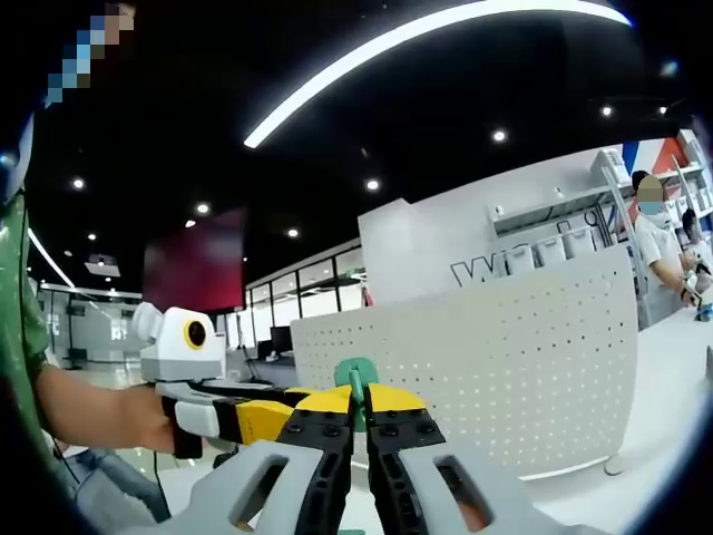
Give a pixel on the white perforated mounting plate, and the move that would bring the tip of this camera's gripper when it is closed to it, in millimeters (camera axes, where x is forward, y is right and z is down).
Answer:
[501,357], offset (164, 200, 66)

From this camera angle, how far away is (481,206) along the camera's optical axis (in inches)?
98.14

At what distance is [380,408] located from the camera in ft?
0.265

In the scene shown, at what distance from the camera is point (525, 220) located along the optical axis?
193.1 centimetres

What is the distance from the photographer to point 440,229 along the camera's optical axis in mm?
2772

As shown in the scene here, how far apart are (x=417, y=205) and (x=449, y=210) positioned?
0.459 metres

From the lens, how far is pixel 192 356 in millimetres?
157

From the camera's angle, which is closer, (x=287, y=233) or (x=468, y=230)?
(x=468, y=230)

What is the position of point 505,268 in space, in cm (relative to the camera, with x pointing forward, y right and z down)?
(179.2, 127.3, -6.8)

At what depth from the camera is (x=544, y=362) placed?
25.0cm

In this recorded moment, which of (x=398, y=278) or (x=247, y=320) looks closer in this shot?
(x=398, y=278)

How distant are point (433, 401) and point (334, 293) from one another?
4040mm

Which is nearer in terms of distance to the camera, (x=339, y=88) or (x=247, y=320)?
(x=339, y=88)

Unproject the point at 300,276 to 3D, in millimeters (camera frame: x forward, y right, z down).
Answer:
(4934, -1281, 24)

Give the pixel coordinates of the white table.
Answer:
(668, 379)

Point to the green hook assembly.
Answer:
(357, 375)

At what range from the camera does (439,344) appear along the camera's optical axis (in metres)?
0.353

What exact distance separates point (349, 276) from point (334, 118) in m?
2.680

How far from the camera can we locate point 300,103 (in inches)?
49.67

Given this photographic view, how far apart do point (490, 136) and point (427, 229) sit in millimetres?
1487
